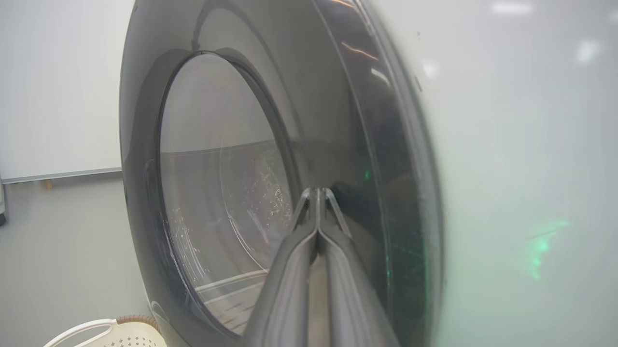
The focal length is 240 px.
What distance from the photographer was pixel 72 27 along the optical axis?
758 millimetres

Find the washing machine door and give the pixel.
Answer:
[347, 96]

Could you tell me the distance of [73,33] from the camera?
0.76m
